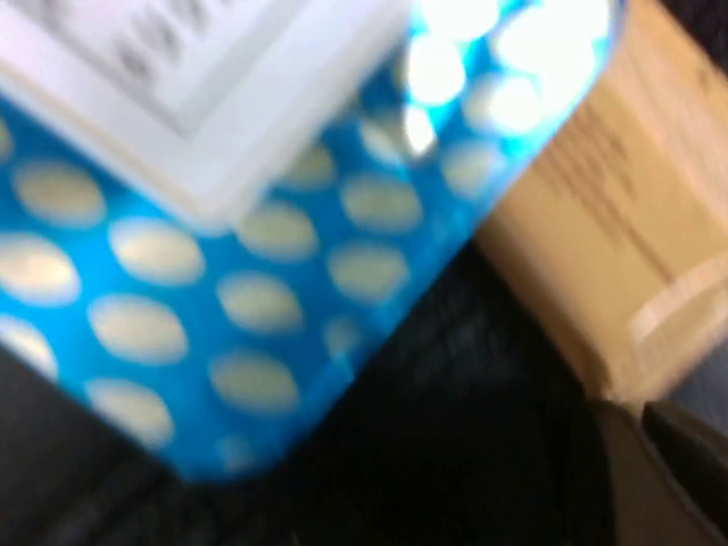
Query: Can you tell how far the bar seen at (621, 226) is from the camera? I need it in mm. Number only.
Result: 108
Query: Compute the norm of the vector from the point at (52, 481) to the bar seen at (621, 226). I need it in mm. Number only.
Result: 93
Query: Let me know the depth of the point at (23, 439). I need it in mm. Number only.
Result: 100
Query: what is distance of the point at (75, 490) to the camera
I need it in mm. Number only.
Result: 100
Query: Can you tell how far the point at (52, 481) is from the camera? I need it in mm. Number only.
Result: 100
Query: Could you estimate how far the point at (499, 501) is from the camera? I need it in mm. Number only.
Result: 110
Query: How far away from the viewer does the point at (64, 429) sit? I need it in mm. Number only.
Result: 101
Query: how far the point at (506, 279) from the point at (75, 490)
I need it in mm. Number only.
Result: 74
